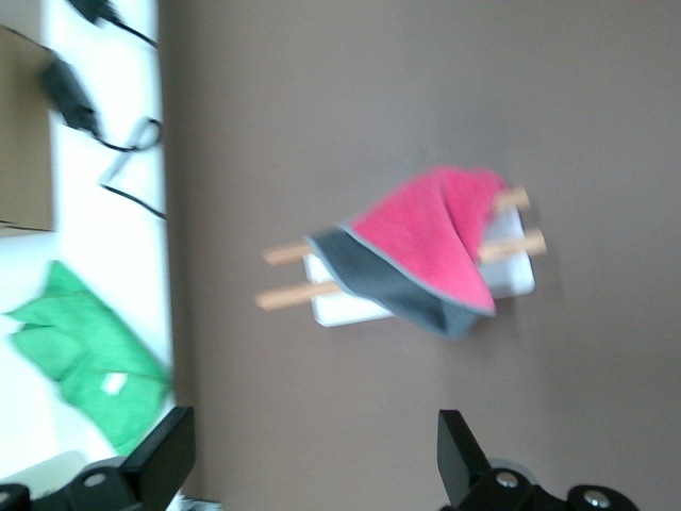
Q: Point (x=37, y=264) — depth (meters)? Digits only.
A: 0.634
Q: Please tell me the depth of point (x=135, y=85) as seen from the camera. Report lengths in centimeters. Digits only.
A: 58.5
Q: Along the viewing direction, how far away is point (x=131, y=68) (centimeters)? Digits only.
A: 58.9
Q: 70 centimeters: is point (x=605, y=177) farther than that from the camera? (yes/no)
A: no
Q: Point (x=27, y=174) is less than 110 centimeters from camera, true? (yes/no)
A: yes
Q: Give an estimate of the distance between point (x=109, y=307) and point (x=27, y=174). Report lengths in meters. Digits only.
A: 0.230
